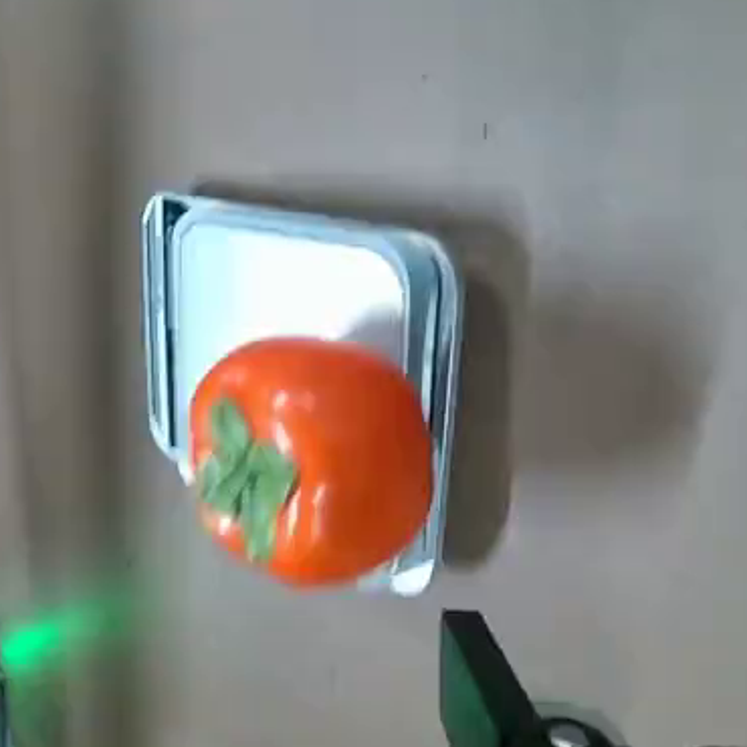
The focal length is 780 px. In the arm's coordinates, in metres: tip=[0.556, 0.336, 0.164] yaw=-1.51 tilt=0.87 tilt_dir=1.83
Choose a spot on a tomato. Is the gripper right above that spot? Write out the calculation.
Tomato: at (307, 427)
Where the gripper would land: (614, 421)
Error right in the image ≈ -0.045 m
Error up in the image ≈ 0.010 m
Image right, in the arm's axes = (cos(yaw), sin(yaw)) = (cos(-1.51), sin(-1.51)) = (0.061, -0.998)
Image up, in the arm's axes = (-sin(yaw), cos(yaw)) = (0.998, 0.061)
Move = error right × image right + error up × image up = -0.045 × (0.061, -0.998) + 0.010 × (0.998, 0.061) = (0.007, 0.046) m
New position = tip + move = (0.556, 0.336) + (0.007, 0.046) = (0.563, 0.382) m
Distance to move = √(0.007² + 0.046²) = 0.047 m
Lined up (within 0.02 m)? 0.047 ≥ 0.02, so no
